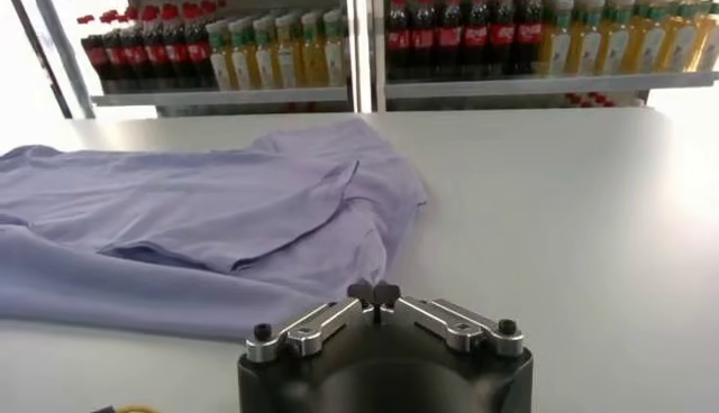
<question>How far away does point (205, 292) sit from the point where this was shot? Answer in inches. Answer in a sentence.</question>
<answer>Relative to the camera, point (205, 292) sits at a depth of 10.4 in.</answer>
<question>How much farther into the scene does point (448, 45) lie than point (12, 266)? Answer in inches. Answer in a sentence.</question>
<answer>Compared with point (12, 266), point (448, 45) is farther from the lens by 29.0 in.</answer>
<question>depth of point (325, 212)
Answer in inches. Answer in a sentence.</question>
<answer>The camera's distance to point (325, 212) comes out to 13.5 in.</answer>
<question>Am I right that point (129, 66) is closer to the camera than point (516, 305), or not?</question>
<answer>No.</answer>
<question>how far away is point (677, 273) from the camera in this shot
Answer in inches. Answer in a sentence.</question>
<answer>Measured from the camera, point (677, 273) is 10.4 in away.</answer>
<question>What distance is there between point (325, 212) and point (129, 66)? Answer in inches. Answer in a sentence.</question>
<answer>Point (325, 212) and point (129, 66) are 47.8 in apart.</answer>
